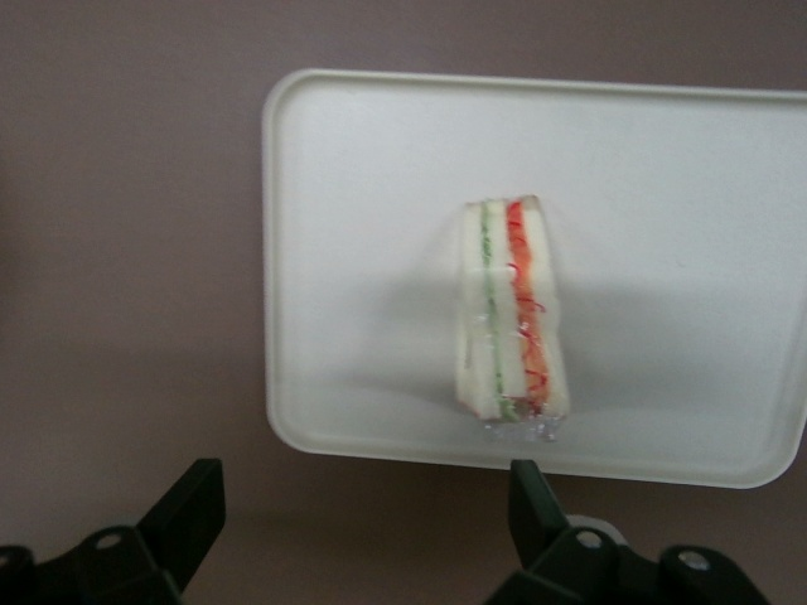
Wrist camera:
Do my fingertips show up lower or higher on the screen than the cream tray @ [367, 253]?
lower
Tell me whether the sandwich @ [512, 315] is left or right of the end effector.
right
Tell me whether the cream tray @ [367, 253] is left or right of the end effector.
left
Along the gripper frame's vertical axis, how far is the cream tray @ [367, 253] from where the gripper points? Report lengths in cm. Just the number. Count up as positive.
6.0
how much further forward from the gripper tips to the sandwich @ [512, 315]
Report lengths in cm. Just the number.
15.3
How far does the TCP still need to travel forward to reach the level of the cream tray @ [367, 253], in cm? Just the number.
18.7
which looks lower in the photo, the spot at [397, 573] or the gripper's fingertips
the spot at [397, 573]
